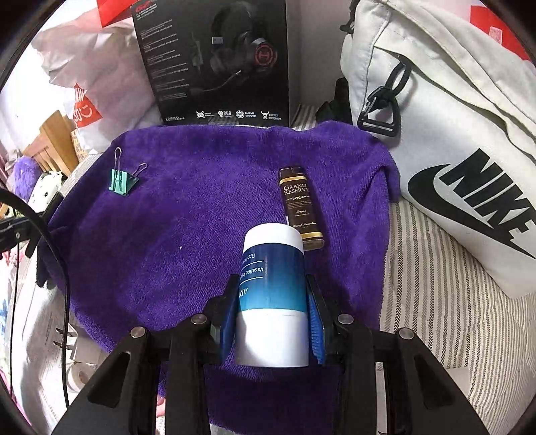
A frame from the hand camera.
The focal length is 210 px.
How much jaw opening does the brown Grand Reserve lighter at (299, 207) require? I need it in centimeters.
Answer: Looks like 2.1 centimeters.
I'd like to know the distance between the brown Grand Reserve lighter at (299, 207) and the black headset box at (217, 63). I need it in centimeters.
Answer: Around 20.2 centimeters.
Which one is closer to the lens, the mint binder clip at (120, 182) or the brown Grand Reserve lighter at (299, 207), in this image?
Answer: The brown Grand Reserve lighter is nearer.
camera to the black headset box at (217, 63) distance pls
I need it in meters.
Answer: Estimated at 0.181 meters.
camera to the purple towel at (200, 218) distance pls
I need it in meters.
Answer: That's 0.163 meters.
